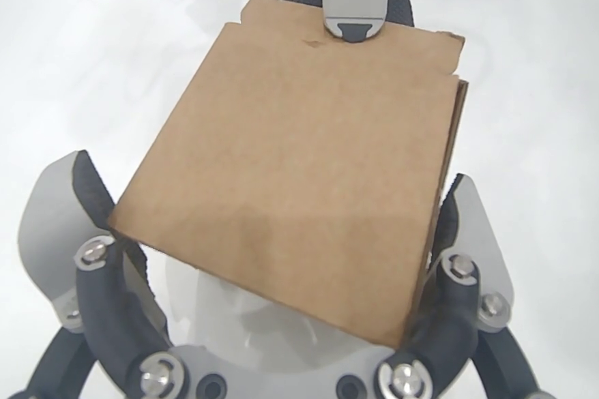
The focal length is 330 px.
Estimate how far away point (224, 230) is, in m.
0.09
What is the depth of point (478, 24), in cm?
21.2
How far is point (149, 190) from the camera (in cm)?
9.3
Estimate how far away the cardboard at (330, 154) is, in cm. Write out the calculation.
Actual size ≈ 8.4 cm
Edges: (184, 93), (438, 199)
Size in the image = √((438 - 184)² + (199 - 93)²) = 275 px
Depth = focal length · actual size / size in the image = 330 · 8.4 / 275 = 10.1 cm
